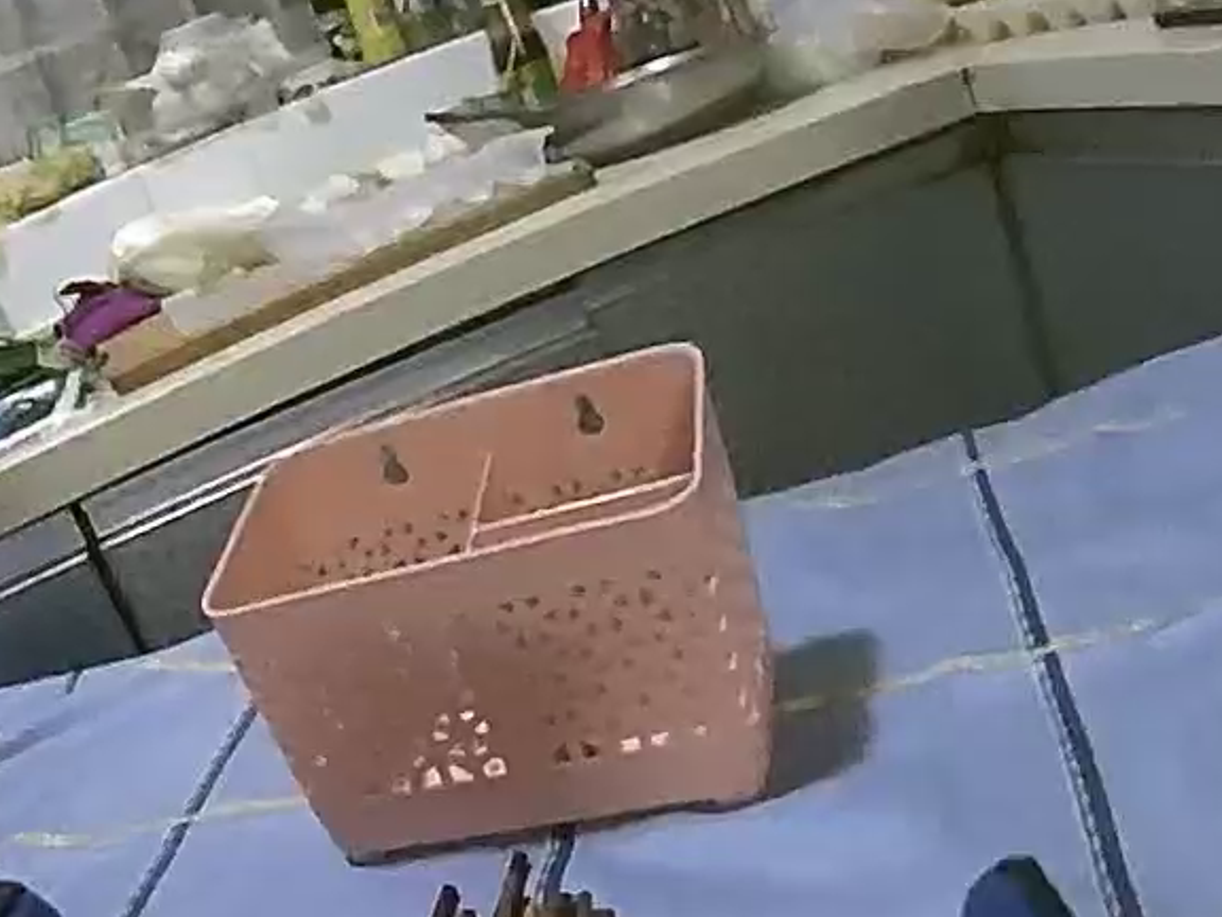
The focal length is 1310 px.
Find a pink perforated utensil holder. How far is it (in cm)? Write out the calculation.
Location: (493, 608)
Opposite edges: (245, 682), (749, 562)
Size in pixels = √((749 − 245)² + (682 − 562)²) = 518 px
Physical size ≈ 16.2 cm
Depth = focal length × physical size / size in pixels = 1310 × 16.2 / 518 = 41.0 cm
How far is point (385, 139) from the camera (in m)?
1.342
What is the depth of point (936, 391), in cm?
100.2
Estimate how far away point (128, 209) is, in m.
1.290
